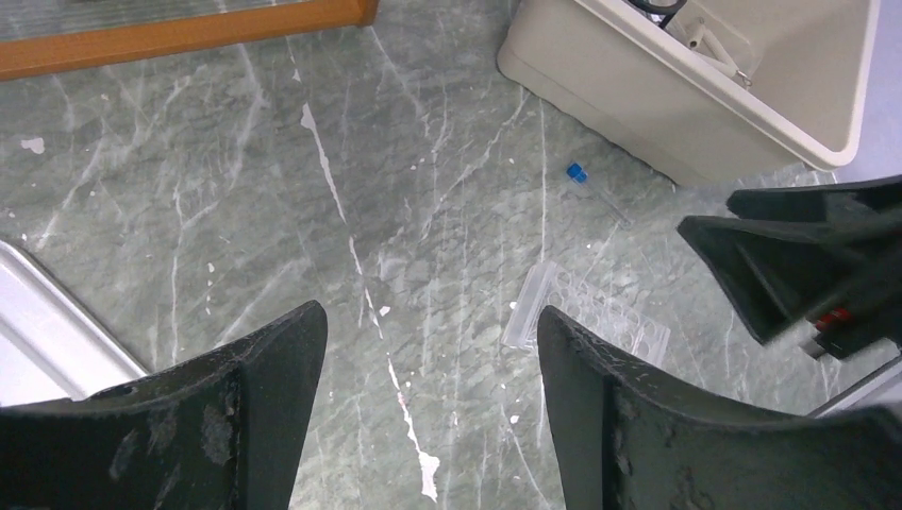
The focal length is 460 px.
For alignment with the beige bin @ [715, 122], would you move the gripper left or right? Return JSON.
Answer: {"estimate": "right"}
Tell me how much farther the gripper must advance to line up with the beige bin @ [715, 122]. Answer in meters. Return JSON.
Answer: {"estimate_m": 0.229}
